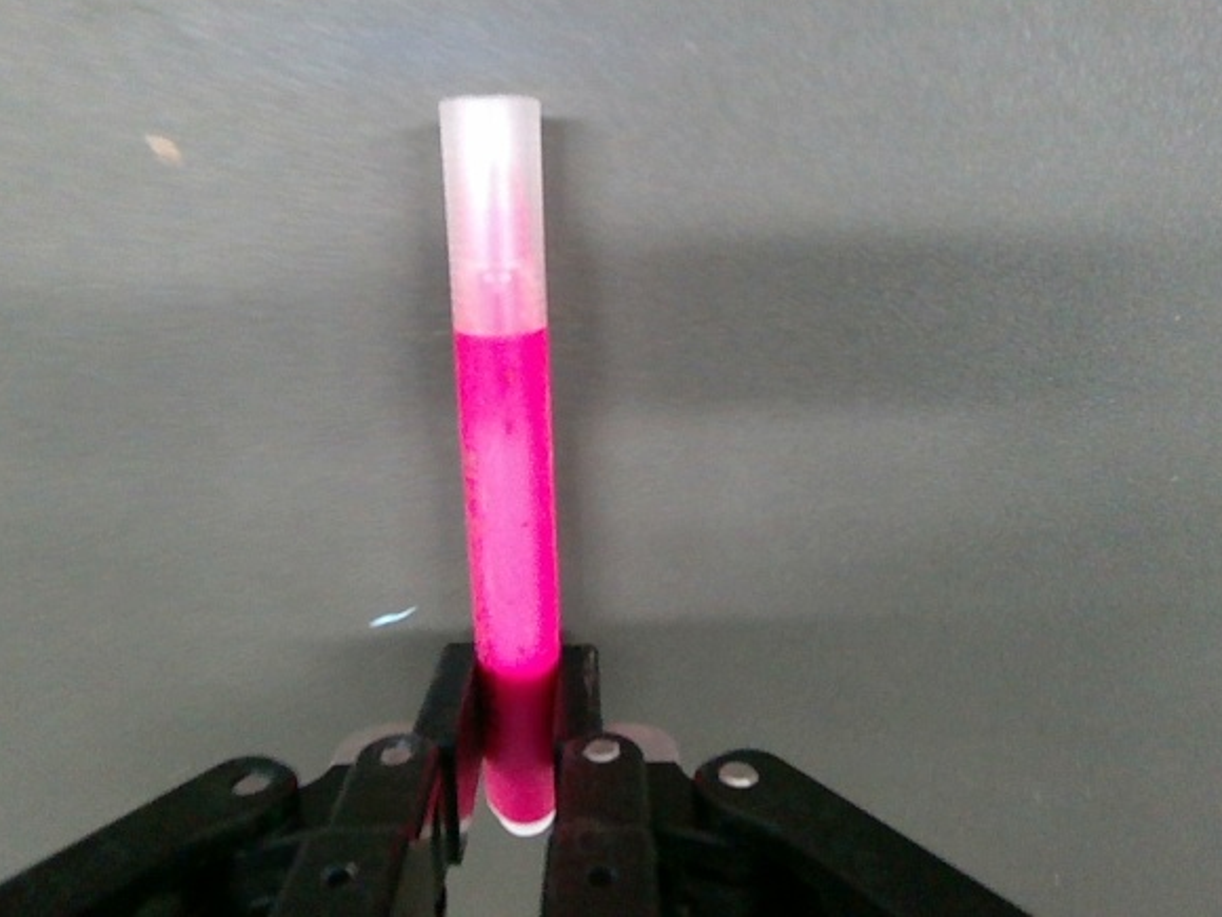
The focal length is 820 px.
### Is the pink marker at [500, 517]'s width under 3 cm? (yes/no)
yes

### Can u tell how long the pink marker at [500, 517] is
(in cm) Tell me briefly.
The actual length of the pink marker at [500, 517] is close to 12.5 cm.

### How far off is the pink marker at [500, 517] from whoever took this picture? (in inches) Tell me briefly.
The pink marker at [500, 517] lies at roughly 5.2 in from the camera.

